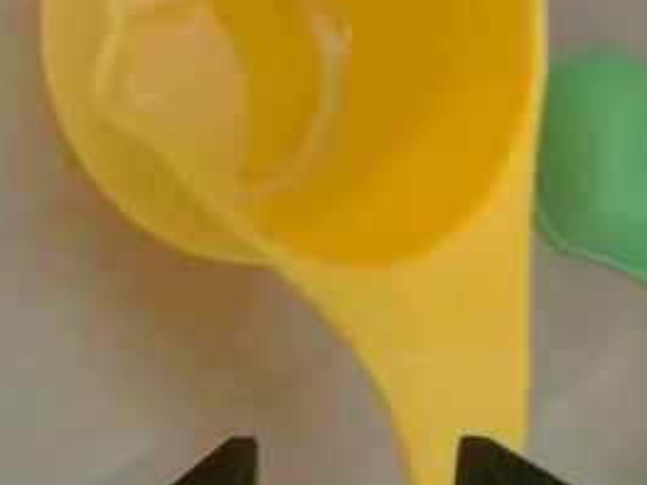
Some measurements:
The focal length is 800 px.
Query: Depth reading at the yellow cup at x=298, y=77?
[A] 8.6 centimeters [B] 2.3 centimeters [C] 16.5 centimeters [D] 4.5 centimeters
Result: C
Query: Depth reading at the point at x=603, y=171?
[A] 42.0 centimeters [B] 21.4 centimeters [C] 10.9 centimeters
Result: B
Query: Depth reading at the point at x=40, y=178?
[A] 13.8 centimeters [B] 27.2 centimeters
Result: A
